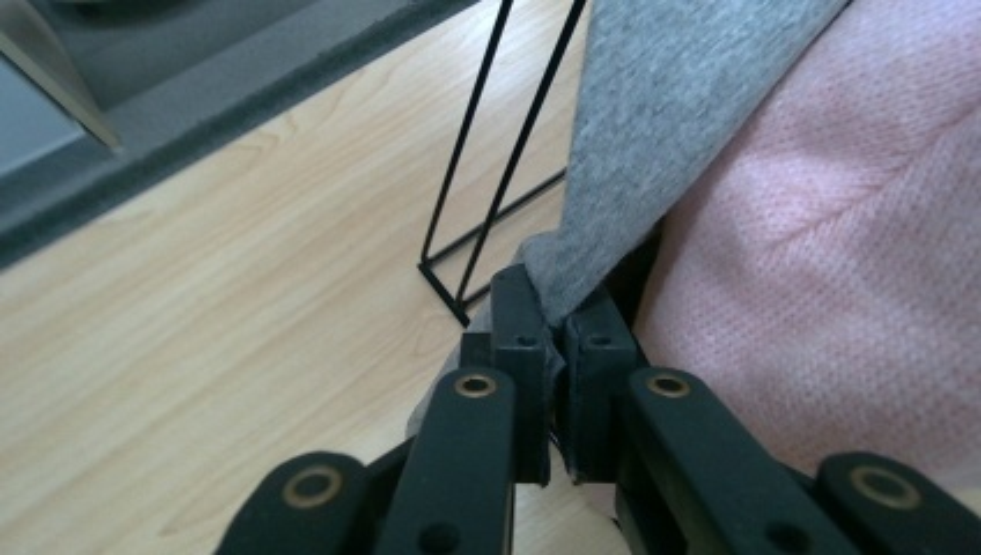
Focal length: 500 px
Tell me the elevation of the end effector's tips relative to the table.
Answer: about 0.115 m
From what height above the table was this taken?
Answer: about 0.218 m
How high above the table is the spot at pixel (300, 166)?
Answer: about 0.000 m
